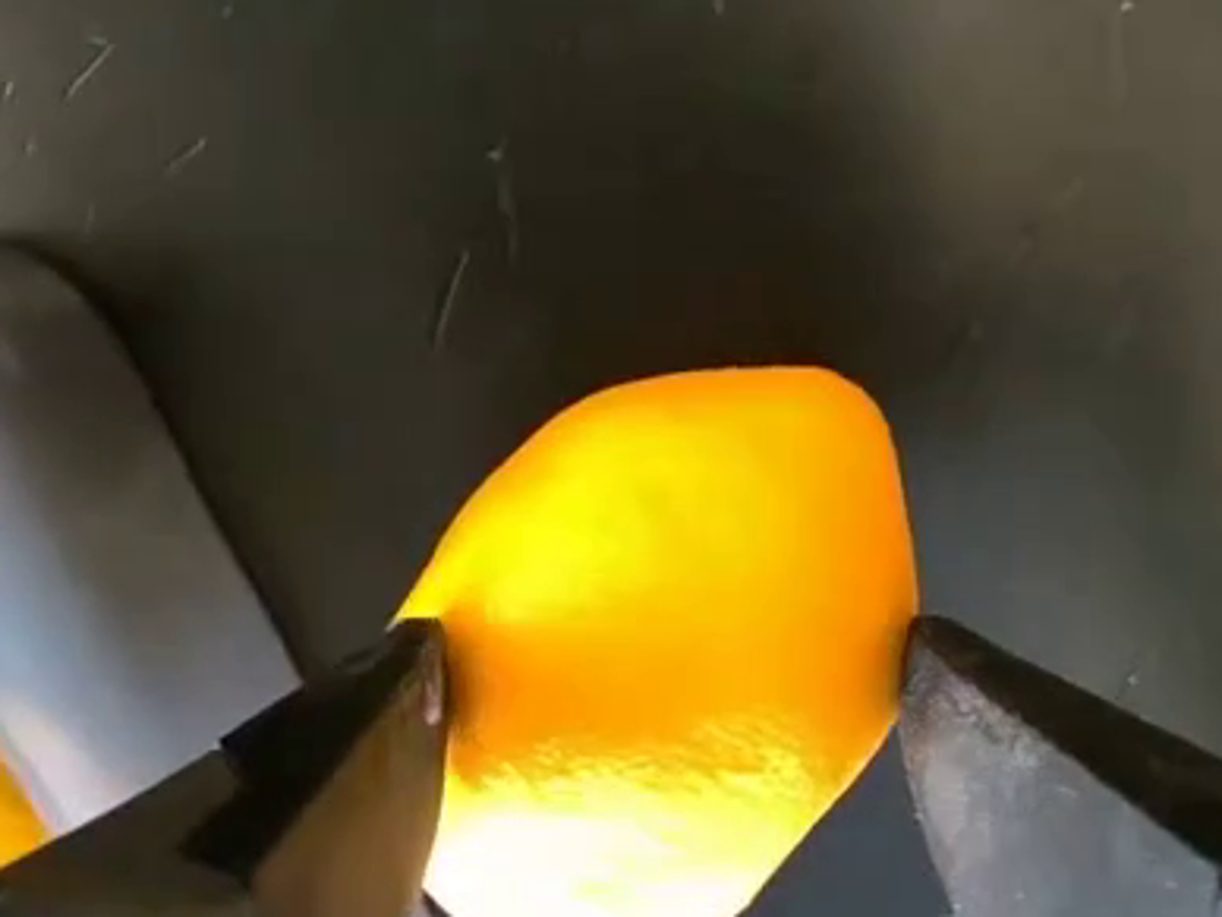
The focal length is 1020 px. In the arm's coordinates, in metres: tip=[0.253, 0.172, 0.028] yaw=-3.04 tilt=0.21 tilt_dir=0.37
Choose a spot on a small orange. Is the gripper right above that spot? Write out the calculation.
Small orange: at (662, 644)
Going straight down, the gripper lands at: (687, 672)
Gap right in the picture ≈ -0.001 m
Gap up in the picture ≈ 0.010 m
Picture right, in the arm's axes = (cos(yaw), sin(yaw)) = (cos(-3.04), sin(-3.04)) = (-0.995, -0.101)
Picture up, in the arm's axes = (-sin(yaw), cos(yaw)) = (0.101, -0.995)
Move = gap right × picture right + gap up × picture up = -0.001 × (-0.995, -0.101) + 0.010 × (0.101, -0.995) = (0.002, -0.010) m
New position = tip + move = (0.253, 0.172) + (0.002, -0.010) = (0.255, 0.162) m
Distance to move = √(0.002² + (-0.010)²) = 0.010 m
Lined up (within 0.02 m)? 0.010 < 0.02, so yes
